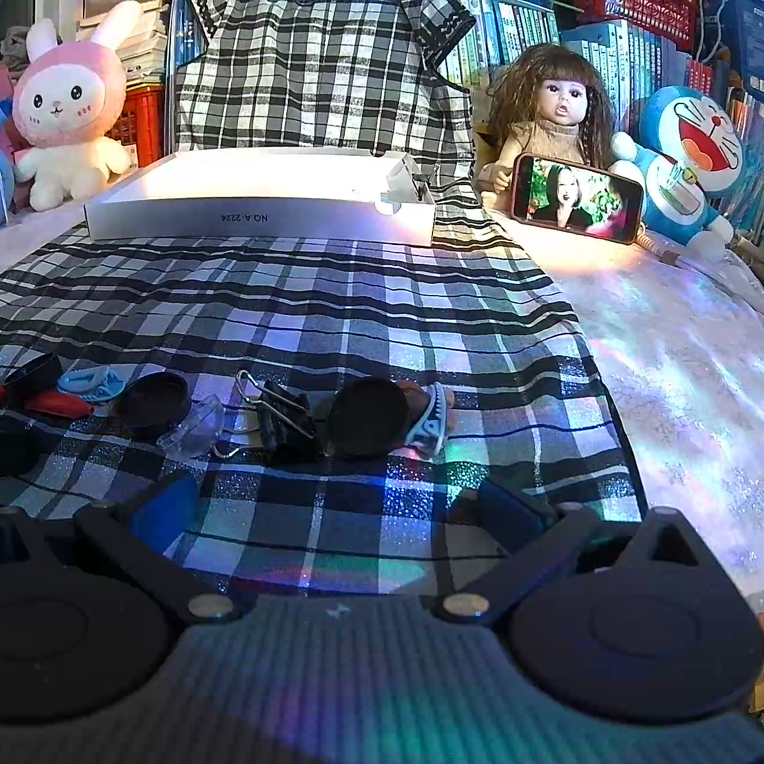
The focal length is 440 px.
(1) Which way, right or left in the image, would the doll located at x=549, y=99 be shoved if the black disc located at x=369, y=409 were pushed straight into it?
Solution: Right.
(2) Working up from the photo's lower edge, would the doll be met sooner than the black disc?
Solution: No.
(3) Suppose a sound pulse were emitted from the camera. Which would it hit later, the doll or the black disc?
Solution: The doll.
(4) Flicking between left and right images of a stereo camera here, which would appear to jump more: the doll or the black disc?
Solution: The black disc.
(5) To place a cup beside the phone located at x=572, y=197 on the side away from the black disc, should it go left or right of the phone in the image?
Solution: Right.
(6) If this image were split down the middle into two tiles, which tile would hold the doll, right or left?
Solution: Right.
